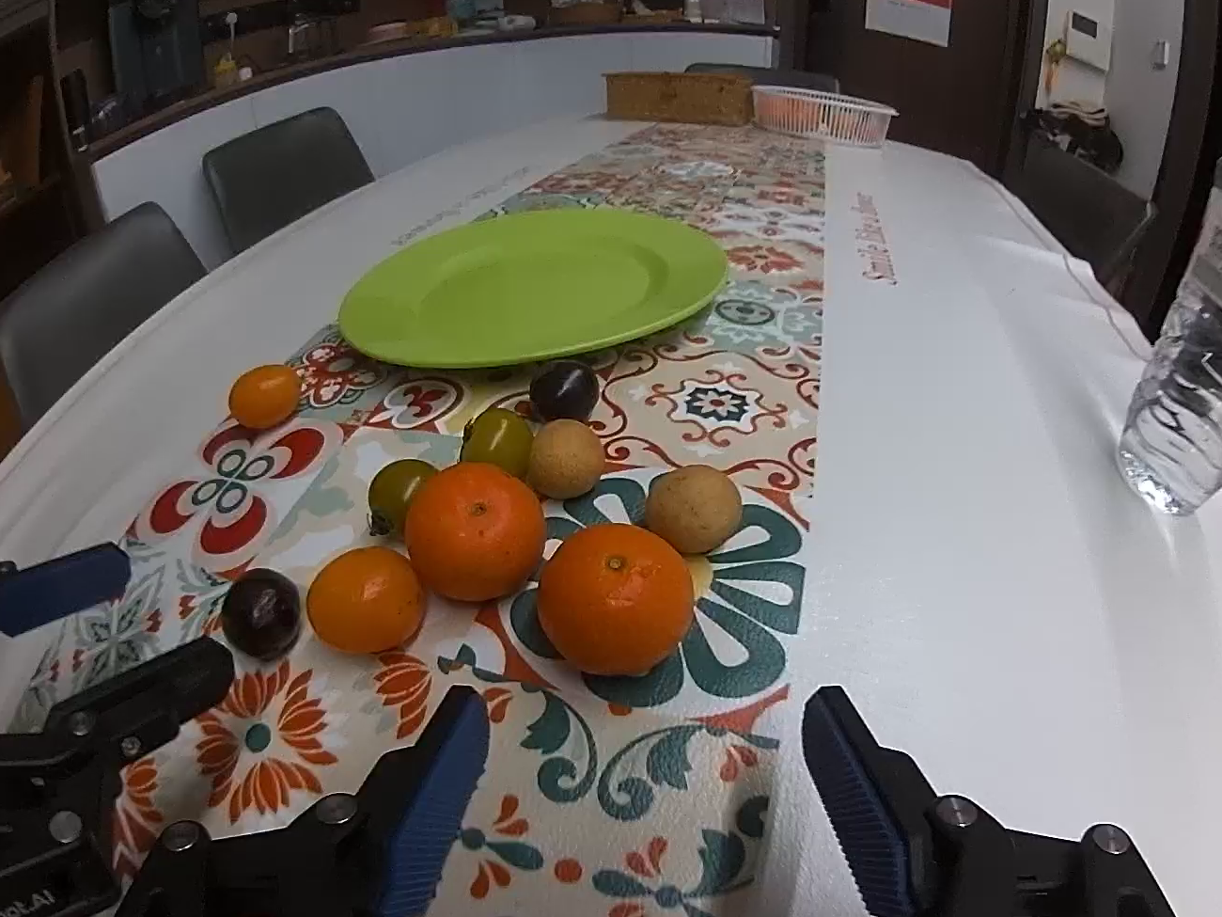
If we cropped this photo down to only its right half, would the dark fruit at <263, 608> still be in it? no
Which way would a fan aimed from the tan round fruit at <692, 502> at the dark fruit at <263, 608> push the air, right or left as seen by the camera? left
